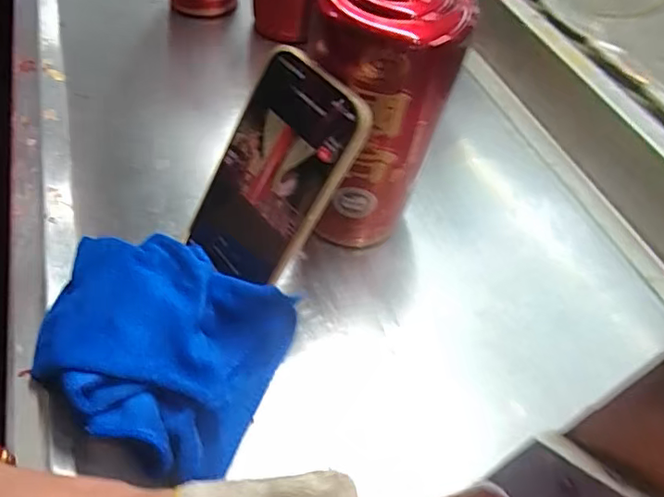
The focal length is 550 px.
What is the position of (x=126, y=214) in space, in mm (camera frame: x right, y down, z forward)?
(-153, -25, 391)

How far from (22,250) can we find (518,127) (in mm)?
405

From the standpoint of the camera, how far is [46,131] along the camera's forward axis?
1.370 ft

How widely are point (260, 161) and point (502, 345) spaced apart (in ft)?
0.628

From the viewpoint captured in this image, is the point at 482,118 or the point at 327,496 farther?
the point at 482,118

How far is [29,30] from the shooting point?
51.9cm

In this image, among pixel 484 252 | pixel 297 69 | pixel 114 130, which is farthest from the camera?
pixel 114 130

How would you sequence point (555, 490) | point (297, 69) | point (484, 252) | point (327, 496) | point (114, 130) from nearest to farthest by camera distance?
point (327, 496), point (555, 490), point (297, 69), point (484, 252), point (114, 130)

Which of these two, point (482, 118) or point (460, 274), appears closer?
point (460, 274)

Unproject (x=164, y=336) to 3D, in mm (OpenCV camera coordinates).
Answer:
(-91, 47, 289)

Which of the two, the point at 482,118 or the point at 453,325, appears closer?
the point at 453,325

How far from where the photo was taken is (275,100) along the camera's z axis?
0.300m

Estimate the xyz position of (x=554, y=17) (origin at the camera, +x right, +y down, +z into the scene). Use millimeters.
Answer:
(202, -214, 524)

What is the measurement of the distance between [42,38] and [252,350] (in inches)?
16.23

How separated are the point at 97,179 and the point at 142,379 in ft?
0.682

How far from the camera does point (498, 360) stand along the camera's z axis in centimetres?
35.5

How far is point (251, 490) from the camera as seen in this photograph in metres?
0.191

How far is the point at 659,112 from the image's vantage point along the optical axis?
1.498 ft

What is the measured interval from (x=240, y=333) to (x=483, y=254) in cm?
18.5

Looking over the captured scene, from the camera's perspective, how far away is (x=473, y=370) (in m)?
0.351

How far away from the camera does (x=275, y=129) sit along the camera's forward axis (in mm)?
302

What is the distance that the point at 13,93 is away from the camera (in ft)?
1.421

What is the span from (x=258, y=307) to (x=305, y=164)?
0.091 m
